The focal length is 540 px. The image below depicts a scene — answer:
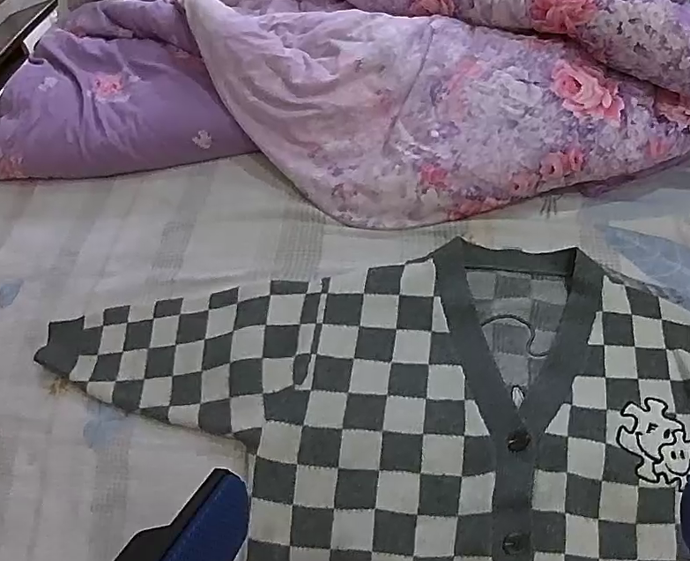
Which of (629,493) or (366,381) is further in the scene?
(366,381)

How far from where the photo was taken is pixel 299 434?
0.605m

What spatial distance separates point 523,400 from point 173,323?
1.581ft

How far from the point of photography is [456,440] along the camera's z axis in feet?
1.874

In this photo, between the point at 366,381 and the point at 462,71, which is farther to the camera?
the point at 462,71

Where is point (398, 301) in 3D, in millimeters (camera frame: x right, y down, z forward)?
(70, 27, 703)

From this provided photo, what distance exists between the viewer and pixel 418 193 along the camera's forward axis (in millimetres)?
768

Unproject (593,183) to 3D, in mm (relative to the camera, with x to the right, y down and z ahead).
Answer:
(397, -166, 804)

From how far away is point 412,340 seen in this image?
663 millimetres

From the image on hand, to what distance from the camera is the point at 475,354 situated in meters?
0.636

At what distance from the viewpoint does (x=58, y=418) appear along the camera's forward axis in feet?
2.219

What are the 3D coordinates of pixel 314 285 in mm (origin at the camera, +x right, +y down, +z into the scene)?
(-42, 6, 738)

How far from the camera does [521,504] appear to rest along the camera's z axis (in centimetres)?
50.3

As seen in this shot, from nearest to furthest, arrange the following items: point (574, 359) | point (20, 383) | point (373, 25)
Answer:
1. point (574, 359)
2. point (20, 383)
3. point (373, 25)

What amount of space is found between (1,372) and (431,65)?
0.844 m

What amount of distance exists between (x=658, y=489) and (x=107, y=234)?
90.7 centimetres

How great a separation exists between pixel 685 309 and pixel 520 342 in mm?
246

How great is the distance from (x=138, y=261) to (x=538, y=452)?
0.651m

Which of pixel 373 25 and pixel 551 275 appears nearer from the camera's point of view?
pixel 551 275

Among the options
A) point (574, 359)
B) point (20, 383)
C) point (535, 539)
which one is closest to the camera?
point (535, 539)

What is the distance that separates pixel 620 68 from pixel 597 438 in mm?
565

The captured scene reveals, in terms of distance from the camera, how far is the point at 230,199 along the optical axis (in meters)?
0.878

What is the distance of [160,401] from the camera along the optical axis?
0.666m
